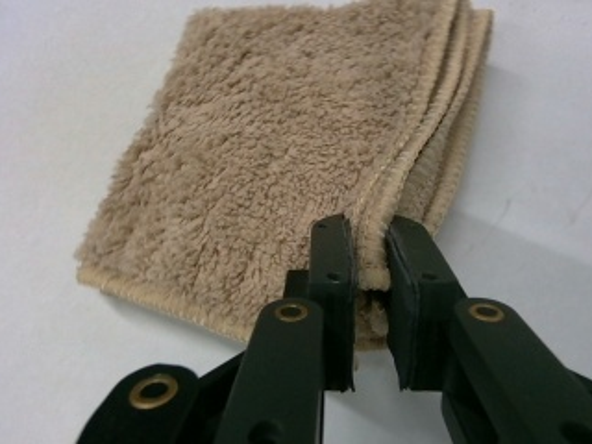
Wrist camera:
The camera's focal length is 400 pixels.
1. distance from the surface at (555,280) to the surface at (169,37)?
My estimate is 0.210m.
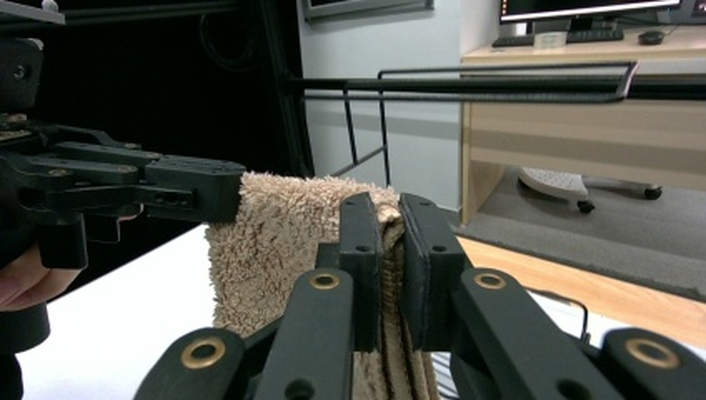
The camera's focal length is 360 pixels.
2. distance from the surface at (235,380) to the surface at (553,177)?
My estimate is 1.984m.
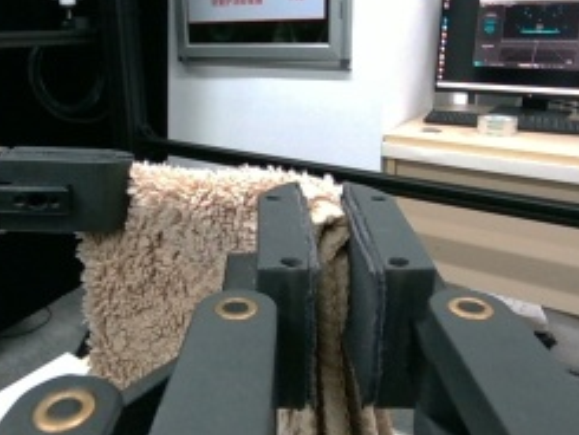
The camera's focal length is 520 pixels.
3. distance from the surface at (516,230) to the surface at (424,145)?
My estimate is 0.327m.
